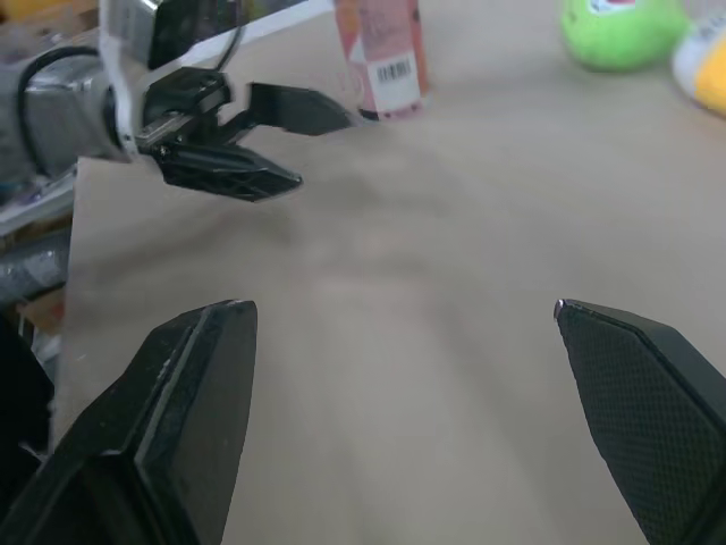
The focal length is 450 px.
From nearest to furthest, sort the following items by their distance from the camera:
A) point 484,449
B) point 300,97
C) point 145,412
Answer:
point 145,412 → point 484,449 → point 300,97

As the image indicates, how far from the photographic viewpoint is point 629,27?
325 millimetres

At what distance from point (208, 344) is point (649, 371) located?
2.76 inches

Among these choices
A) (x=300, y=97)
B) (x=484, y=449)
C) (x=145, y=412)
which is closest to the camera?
(x=145, y=412)

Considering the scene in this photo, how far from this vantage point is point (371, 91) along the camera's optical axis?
0.371 meters

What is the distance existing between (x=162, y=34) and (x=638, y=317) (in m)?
0.241

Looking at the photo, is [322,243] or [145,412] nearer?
[145,412]

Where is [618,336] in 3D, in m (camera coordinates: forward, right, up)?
(0.079, 0.045, -0.011)

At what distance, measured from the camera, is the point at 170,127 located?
0.246 meters

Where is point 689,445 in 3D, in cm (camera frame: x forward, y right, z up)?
(6.2, 4.5, -2.4)

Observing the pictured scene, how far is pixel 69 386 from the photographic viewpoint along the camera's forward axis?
0.874 ft

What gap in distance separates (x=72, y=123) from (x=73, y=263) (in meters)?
0.128

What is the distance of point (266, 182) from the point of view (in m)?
0.225

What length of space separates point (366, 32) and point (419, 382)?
26.9 centimetres

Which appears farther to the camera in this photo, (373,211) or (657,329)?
(373,211)

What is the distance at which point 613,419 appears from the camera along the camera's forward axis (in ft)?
0.263

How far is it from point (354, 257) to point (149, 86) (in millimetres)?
151

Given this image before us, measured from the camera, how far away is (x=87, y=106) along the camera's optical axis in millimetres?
265

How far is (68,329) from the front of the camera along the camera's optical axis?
0.298 meters

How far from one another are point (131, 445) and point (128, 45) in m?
0.237

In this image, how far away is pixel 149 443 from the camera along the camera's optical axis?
0.180 feet

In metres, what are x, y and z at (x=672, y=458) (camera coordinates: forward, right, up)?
(0.064, 0.045, -0.027)

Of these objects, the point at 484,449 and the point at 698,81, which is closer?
the point at 484,449
